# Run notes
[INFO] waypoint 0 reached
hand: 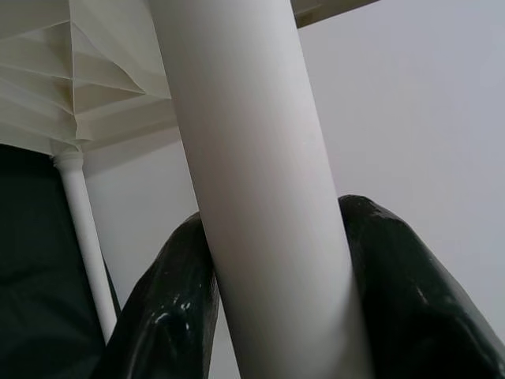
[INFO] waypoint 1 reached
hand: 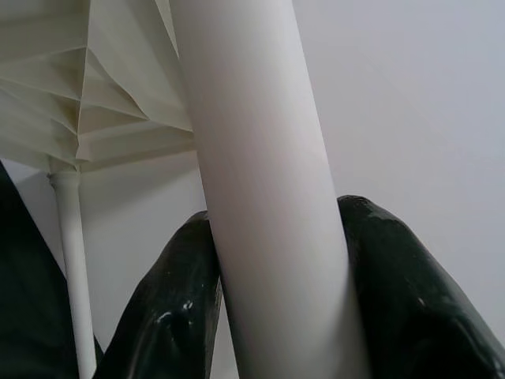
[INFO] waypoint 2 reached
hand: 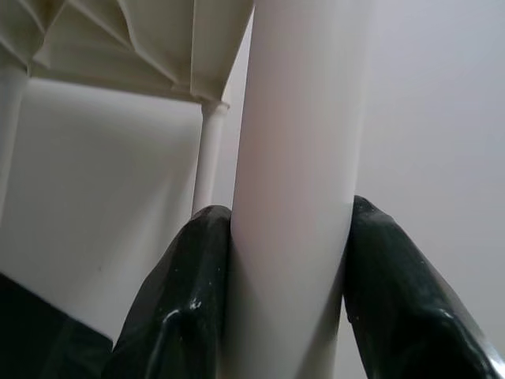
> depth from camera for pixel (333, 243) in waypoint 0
6.7 centimeters.
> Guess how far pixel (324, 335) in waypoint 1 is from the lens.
6.3 centimeters.
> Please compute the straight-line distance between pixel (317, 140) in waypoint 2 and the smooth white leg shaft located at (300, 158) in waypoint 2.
0.6 centimeters.
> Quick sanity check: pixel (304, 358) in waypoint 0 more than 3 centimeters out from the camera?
Yes.
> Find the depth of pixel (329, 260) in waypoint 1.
6.6 centimeters.
